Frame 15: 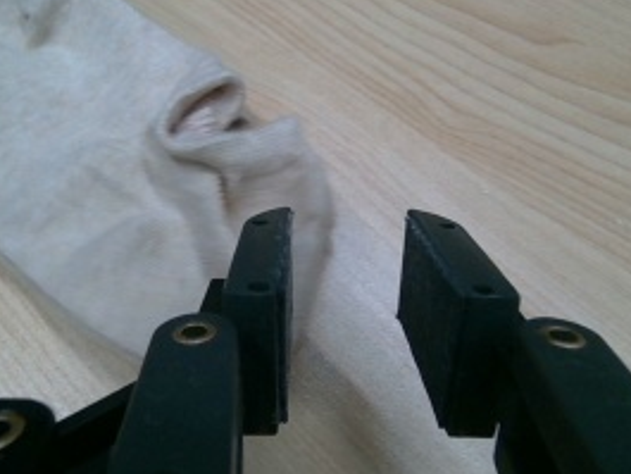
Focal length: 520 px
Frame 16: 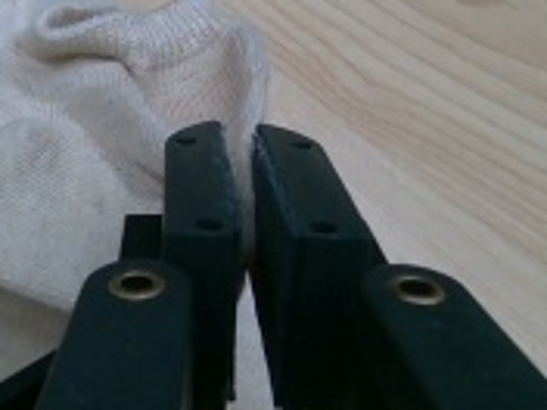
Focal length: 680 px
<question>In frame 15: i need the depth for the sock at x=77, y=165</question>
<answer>roughly 14.3 centimeters</answer>
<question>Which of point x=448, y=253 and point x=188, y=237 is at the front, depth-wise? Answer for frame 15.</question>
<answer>point x=448, y=253</answer>
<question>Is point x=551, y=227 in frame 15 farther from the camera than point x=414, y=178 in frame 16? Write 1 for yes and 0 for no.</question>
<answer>0</answer>
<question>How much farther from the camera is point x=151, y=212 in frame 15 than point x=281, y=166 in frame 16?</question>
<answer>4.2 centimeters</answer>
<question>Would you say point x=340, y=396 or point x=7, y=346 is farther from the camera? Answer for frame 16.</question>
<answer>point x=7, y=346</answer>
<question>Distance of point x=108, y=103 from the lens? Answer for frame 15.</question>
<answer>roughly 16.1 centimeters</answer>
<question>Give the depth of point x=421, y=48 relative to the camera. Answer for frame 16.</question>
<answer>roughly 21.1 centimeters</answer>
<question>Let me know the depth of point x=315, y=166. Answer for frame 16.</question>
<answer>roughly 9.0 centimeters</answer>
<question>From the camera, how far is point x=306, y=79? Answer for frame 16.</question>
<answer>roughly 19.5 centimeters</answer>
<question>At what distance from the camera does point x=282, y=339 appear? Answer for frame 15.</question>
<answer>roughly 7.9 centimeters</answer>
